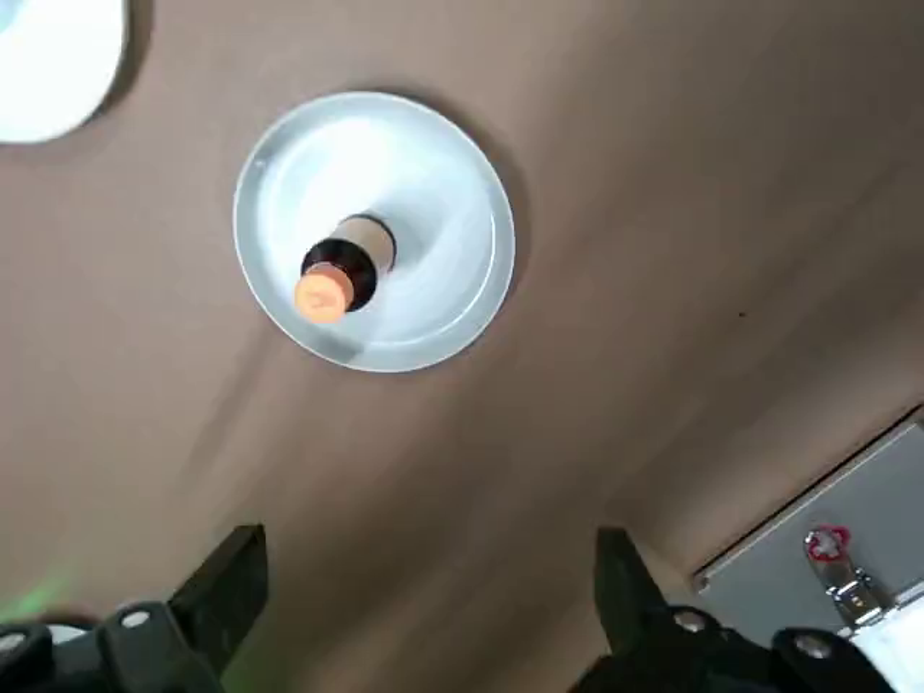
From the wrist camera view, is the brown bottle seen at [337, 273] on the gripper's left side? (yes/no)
Yes.

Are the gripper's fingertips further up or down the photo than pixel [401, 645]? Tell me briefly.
The gripper's fingertips are further up in the photo.

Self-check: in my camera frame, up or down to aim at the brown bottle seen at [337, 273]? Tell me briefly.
Up, as the camera sees it.

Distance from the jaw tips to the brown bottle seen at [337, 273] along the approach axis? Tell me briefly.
That'd be 14.9cm.

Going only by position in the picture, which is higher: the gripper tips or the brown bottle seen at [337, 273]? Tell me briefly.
In the picture, the brown bottle seen at [337, 273] appears higher than the gripper tips.

